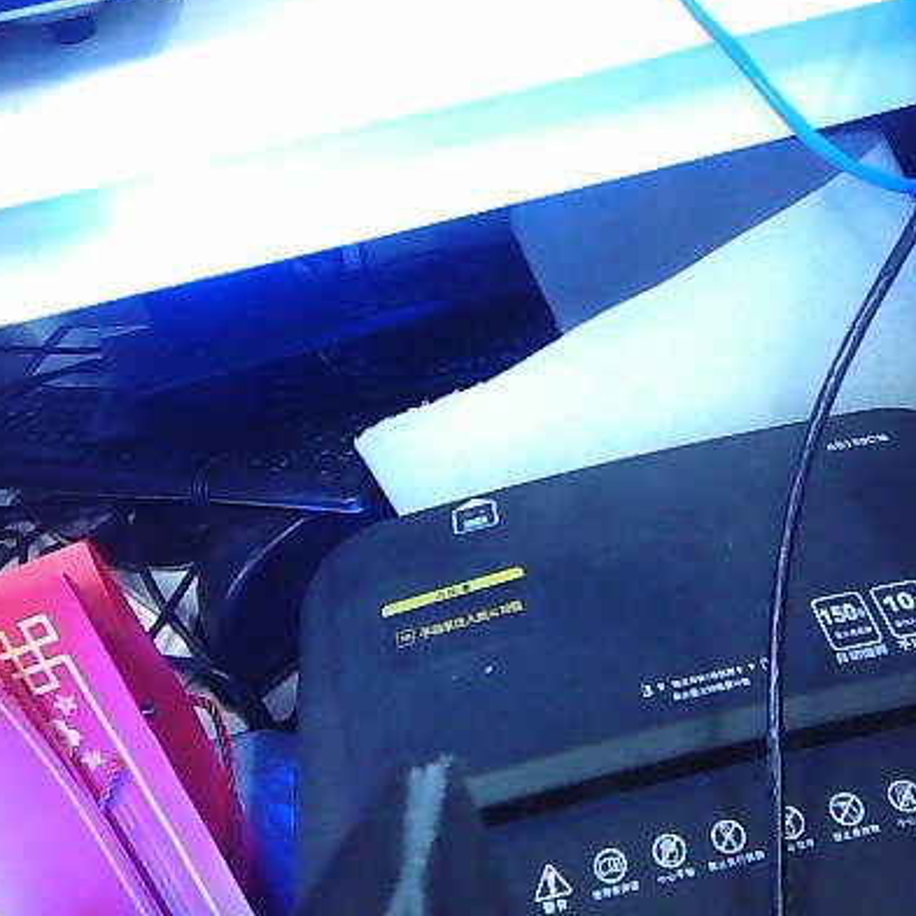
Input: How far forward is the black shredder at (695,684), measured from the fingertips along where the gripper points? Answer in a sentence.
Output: Along where the gripper points, the separation between its tips and the black shredder at (695,684) is 0.234 meters.
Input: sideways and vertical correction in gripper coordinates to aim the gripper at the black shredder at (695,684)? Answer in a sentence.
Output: To center the black shredder at (695,684) on the tool axis, the gripper moves 0.074 meters right and 0.255 meters down.
